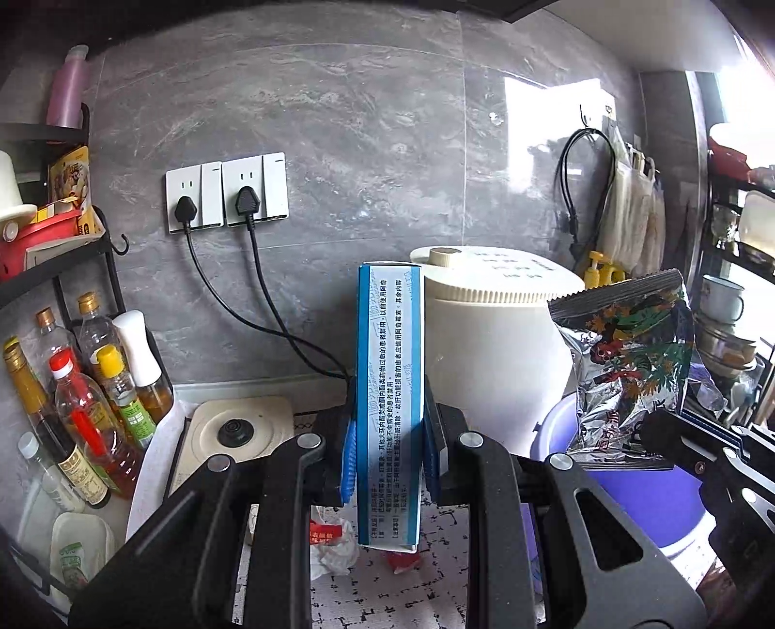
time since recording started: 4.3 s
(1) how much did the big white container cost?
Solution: can't tell from the photo
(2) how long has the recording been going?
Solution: it's been going for 4.3 s.
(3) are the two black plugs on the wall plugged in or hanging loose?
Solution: they're both plugged into the wall sockets.
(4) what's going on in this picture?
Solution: a black gripper is holding a blue and white box upright over a cluttered kitchen counter with bottles, a white container and a gray tiled wall behind it.
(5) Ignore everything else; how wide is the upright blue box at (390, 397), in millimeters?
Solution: 22 mm
